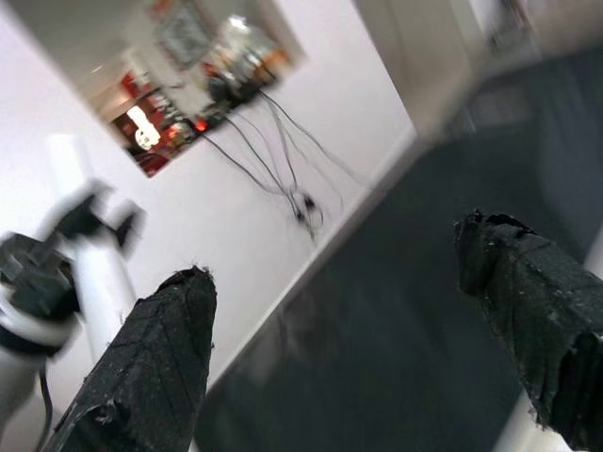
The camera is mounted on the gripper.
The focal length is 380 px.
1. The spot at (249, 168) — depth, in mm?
981 millimetres, roughly.
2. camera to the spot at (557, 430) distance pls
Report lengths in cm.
It's about 7.0 centimetres away.
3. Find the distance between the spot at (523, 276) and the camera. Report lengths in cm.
7.5 centimetres.
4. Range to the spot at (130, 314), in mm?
Around 83 millimetres.
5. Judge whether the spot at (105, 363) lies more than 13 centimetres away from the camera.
no
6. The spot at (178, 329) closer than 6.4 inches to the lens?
yes
